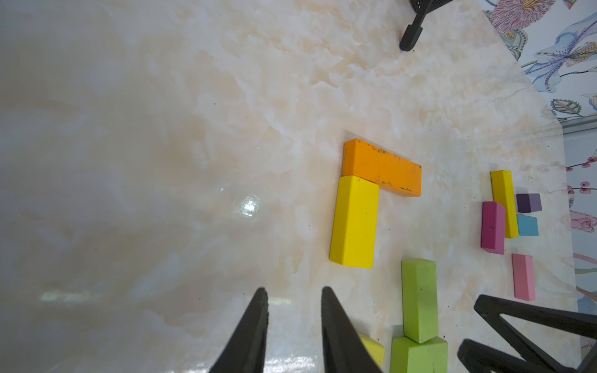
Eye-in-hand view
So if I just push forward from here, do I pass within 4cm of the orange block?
no
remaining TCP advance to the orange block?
9.6cm
